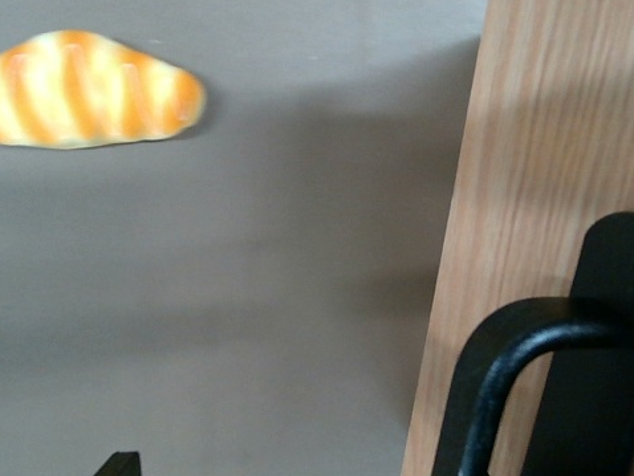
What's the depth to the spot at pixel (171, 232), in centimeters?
35.0 centimeters
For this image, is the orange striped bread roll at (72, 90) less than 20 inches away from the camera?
yep
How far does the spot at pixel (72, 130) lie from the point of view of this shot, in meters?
0.294 meters
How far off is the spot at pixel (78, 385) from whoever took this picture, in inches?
14.5 inches
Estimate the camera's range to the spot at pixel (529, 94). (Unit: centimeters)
17.8 centimeters
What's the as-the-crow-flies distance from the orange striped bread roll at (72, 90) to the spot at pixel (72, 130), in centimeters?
2.2 centimeters
